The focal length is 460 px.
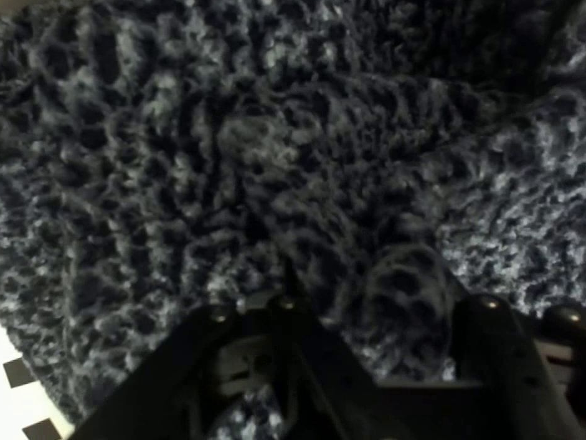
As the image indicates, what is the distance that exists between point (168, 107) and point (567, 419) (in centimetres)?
12.5

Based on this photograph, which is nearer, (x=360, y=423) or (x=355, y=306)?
(x=360, y=423)

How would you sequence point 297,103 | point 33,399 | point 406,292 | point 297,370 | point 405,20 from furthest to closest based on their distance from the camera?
1. point 33,399
2. point 405,20
3. point 297,103
4. point 406,292
5. point 297,370

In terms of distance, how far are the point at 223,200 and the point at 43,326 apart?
100 mm

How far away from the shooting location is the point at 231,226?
0.472 feet

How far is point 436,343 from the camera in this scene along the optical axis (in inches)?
4.95

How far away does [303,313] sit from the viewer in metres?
0.119

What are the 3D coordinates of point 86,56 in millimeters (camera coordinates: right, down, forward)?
(-59, -47, 129)

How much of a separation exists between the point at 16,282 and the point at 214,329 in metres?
0.113

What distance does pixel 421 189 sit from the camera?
0.479ft

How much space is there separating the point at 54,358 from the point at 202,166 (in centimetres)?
10.6

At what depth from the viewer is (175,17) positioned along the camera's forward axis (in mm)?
135

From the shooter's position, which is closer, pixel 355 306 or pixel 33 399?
pixel 355 306

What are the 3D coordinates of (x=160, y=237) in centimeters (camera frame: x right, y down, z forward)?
(-4.3, 0.6, 14.6)

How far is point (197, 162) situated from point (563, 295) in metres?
0.146

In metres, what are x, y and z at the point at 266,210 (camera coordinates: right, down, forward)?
(-0.008, -0.003, 0.138)

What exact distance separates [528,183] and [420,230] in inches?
1.73

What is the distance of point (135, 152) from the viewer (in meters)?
0.141

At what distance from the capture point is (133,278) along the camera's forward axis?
150 millimetres

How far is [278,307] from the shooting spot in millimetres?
124

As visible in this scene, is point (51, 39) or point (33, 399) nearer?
point (51, 39)

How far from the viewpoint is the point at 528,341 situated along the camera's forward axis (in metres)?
0.103

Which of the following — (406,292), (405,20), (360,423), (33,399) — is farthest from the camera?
(33,399)
